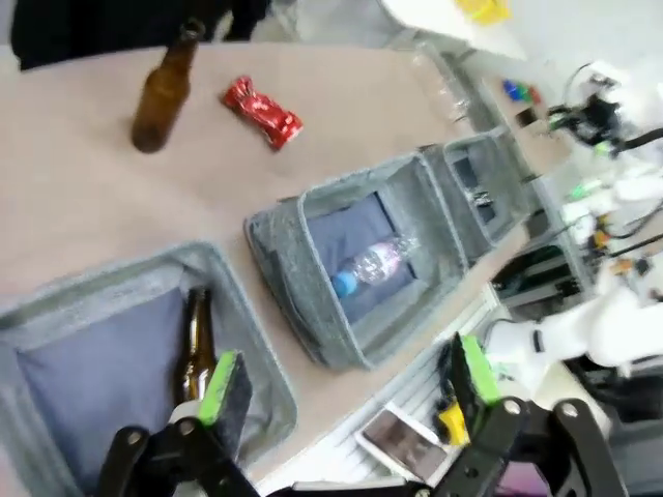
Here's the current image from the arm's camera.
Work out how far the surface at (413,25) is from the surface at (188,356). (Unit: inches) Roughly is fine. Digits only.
46

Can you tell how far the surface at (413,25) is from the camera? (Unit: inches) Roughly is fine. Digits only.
41

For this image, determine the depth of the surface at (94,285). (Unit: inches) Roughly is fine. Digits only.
12

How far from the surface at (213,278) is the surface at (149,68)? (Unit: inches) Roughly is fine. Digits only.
13

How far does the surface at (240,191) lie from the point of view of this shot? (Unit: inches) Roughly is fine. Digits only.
19

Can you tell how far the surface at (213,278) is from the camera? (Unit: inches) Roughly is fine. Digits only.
15

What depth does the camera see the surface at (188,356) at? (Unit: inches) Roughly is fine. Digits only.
14

